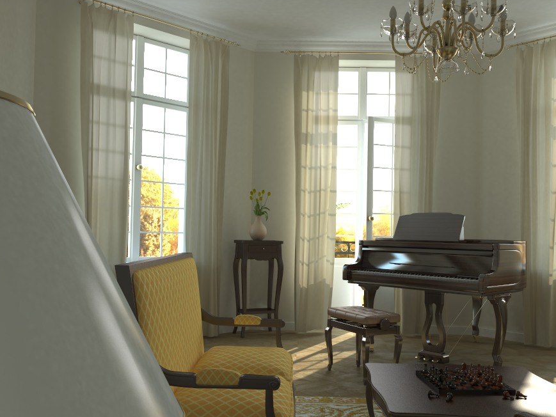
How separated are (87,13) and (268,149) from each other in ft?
8.61

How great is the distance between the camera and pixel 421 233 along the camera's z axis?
5.43 m

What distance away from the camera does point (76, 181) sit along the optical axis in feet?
18.3

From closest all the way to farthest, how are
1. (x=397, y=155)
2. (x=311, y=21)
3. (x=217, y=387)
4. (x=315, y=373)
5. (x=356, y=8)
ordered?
(x=217, y=387) → (x=315, y=373) → (x=356, y=8) → (x=311, y=21) → (x=397, y=155)

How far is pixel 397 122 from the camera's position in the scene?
6927 millimetres

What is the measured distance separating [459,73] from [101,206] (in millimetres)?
4588

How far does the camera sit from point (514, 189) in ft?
21.9

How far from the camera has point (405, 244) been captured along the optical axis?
5462 mm

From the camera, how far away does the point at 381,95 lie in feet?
24.4

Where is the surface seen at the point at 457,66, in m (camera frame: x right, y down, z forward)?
(1.00, -0.78, 3.15)

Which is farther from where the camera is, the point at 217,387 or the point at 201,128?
the point at 201,128

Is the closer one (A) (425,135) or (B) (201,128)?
(B) (201,128)

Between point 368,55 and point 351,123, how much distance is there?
2.83 feet

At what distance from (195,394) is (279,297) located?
4.49 metres

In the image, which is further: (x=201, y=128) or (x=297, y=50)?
(x=297, y=50)

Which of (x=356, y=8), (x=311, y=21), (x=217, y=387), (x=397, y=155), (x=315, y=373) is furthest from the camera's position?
(x=397, y=155)

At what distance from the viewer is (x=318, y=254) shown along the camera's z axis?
22.8 feet

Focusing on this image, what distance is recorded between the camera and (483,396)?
8.37ft

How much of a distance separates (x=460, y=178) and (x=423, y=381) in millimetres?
4691

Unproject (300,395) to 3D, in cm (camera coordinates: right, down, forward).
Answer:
(17, 140, 422)

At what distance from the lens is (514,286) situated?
4962 millimetres

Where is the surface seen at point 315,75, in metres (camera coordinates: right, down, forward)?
(0.46, -1.63, 6.98)

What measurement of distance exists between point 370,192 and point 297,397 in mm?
3481
